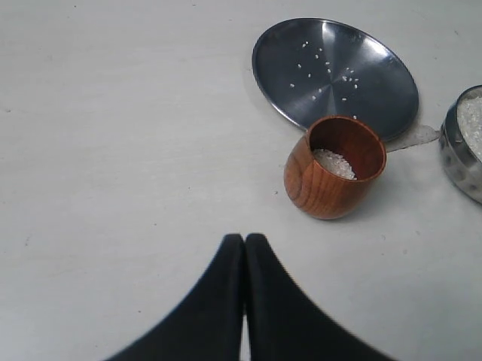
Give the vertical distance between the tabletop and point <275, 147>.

Approximately 0mm.

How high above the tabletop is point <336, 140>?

Approximately 48mm.

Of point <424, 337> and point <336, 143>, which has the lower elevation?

Point <424, 337>.

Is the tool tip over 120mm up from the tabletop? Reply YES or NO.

YES.

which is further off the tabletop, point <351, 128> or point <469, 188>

Point <351, 128>.

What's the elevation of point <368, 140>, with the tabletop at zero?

Approximately 70mm.

